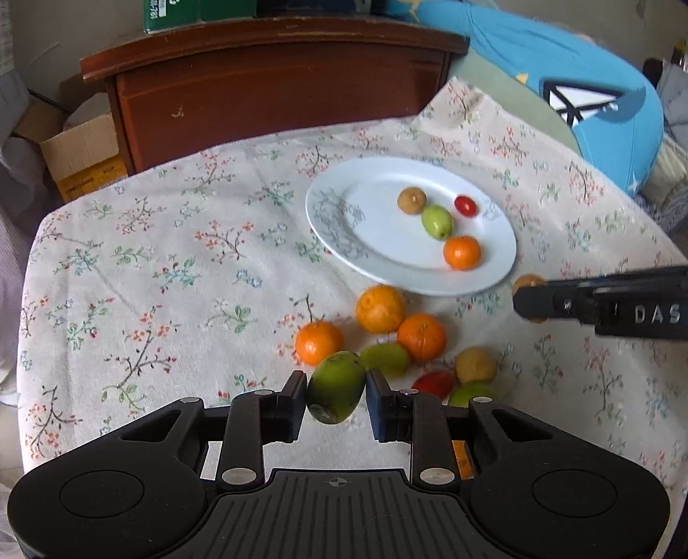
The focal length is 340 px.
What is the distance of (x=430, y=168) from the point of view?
37.3 centimetres

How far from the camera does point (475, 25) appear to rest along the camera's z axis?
14.27 inches

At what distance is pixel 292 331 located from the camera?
229mm

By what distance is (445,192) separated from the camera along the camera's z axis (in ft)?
1.176

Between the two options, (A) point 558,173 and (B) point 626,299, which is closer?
(B) point 626,299

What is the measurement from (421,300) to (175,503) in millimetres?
231

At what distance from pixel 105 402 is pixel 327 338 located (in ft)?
0.513

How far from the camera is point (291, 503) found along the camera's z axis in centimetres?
5.0

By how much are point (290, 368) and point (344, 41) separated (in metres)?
0.366

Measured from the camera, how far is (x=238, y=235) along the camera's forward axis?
285mm

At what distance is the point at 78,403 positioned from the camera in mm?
165

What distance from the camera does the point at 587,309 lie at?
12.4 centimetres

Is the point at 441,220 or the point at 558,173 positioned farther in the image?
the point at 558,173

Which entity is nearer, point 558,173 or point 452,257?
point 452,257

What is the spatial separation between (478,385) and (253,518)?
17.1 cm

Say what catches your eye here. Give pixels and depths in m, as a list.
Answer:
- green fruit (335, 386): 0.142 m
- red tomato (434, 381): 0.194 m
- yellowish fruit (476, 366): 0.198 m

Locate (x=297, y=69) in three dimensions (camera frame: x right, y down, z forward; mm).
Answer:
(-54, -248, 342)

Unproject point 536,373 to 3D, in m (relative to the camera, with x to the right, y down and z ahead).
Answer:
(0.147, 0.069, 0.220)
